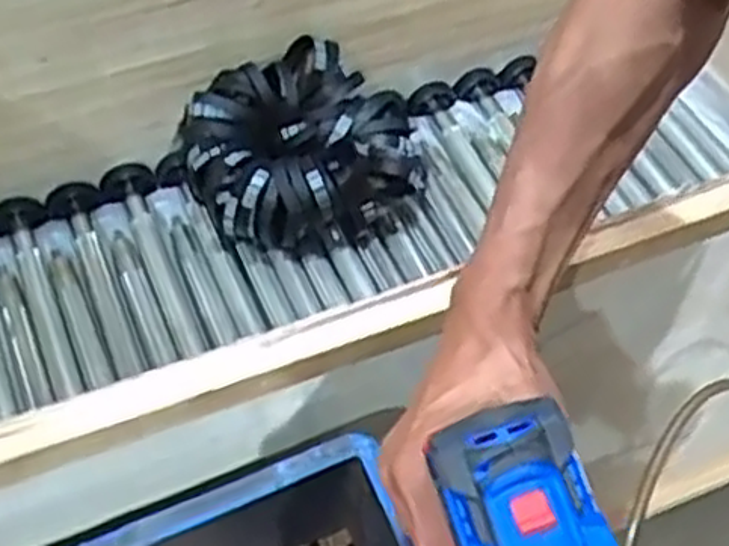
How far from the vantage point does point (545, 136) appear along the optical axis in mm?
467

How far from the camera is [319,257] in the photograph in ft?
3.876

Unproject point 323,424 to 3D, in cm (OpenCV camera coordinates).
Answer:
(-3.1, 11.4, 71.9)

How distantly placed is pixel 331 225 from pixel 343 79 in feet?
0.638

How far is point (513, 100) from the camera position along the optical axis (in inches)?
54.50

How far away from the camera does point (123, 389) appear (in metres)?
0.555

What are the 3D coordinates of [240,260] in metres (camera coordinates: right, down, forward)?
(-0.151, -0.016, 1.160)

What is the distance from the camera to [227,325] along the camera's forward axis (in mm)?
1159

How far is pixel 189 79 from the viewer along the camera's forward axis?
1.235 meters

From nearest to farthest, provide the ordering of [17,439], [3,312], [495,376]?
[495,376]
[17,439]
[3,312]

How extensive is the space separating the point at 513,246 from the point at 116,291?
2.525ft

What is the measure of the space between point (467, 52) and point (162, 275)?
56.6 centimetres

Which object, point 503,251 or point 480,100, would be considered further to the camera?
point 480,100

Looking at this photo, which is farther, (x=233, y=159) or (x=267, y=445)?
(x=233, y=159)

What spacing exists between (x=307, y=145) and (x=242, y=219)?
0.140m

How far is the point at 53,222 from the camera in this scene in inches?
46.46

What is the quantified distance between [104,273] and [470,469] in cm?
83.8

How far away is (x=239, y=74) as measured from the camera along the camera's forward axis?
1.207m

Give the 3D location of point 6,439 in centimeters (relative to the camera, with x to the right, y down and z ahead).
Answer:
(-20.4, 9.5, 54.2)

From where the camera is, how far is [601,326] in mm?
790

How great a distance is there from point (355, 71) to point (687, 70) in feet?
2.680

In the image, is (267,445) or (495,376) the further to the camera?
(267,445)

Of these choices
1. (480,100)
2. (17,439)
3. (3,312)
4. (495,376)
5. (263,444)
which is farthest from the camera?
(480,100)
